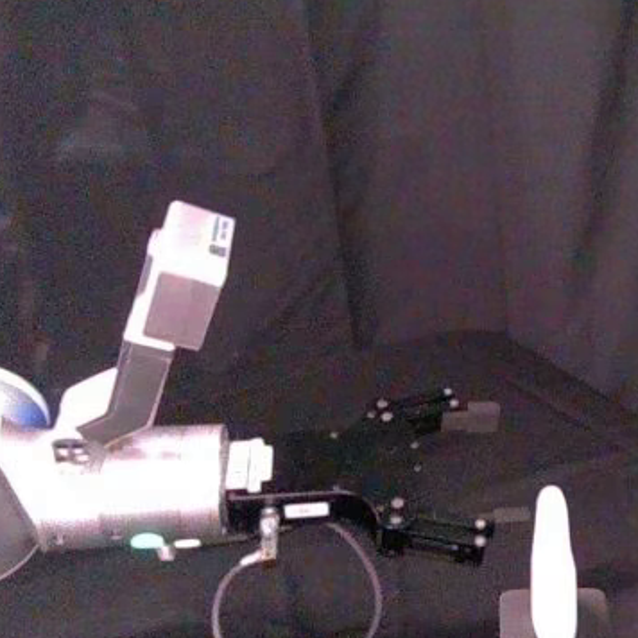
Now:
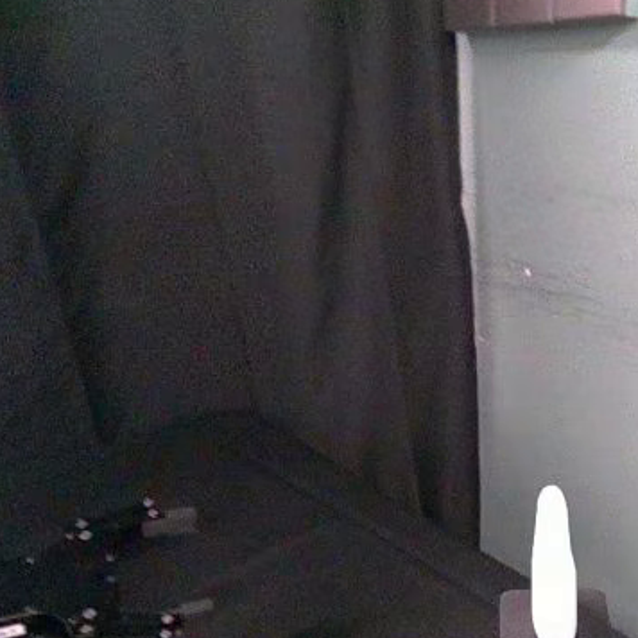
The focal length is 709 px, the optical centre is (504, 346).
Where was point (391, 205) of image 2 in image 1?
out of view
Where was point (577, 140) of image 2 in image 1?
out of view
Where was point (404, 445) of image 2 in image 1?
out of view
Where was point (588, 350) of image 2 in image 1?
out of view
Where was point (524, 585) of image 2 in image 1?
out of view
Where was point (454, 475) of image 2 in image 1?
out of view
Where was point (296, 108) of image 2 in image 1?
out of view
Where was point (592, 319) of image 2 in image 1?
out of view
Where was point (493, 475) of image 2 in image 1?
out of view
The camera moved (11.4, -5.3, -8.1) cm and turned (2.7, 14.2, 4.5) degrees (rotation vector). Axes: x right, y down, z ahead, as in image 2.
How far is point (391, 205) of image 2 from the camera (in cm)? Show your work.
Match in image 1: out of view, so can't triangulate
Estimated depth ≈ 88.5 cm
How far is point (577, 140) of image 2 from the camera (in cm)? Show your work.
Match in image 1: out of view, so can't triangulate
Estimated depth ≈ 78.7 cm
